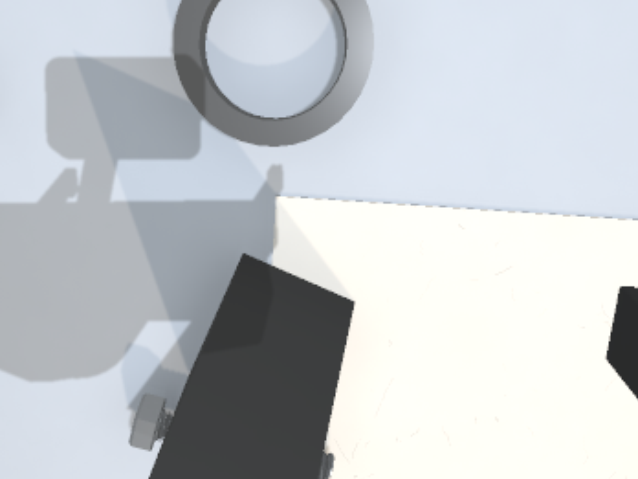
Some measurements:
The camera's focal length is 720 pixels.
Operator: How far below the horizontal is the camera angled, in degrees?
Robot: 77°
